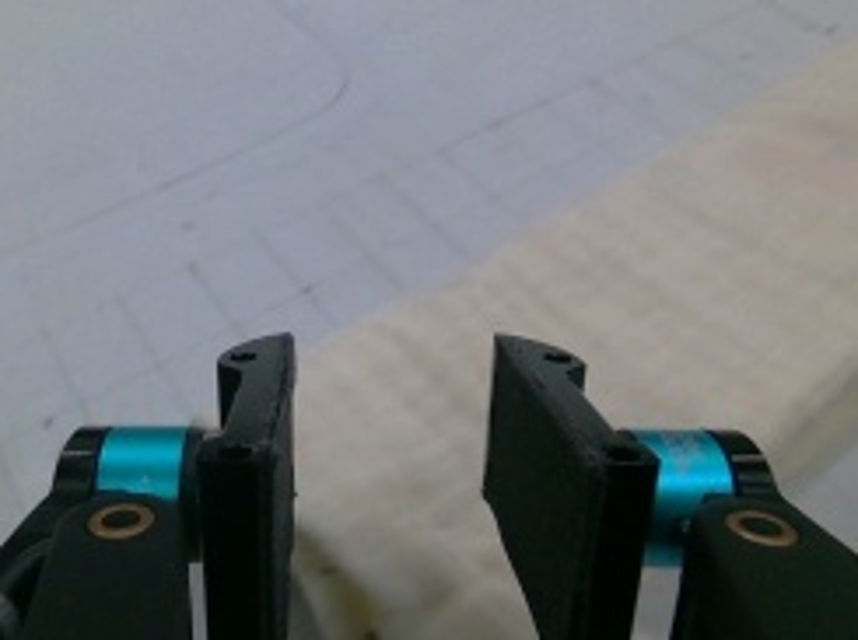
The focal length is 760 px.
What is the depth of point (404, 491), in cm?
15.3
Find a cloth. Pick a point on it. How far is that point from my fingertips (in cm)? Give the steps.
Where the fingertips would meet: pixel (383, 414), depth ≈ 11.4 cm
Cloth: pixel (768, 278), depth ≈ 18.3 cm
Forward = object depth − fingertip depth = 18.3 − 11.4 = 6.9 cm
Right of the fingertips ≈ 10.0 cm
Down from the fingertips ≈ -2.8 cm
Distance = √(forward² + right² + down²) = √(6.9² + 10.0² + (-2.8)²) = 12.5 cm
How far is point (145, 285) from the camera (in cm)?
19.0
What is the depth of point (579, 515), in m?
0.075
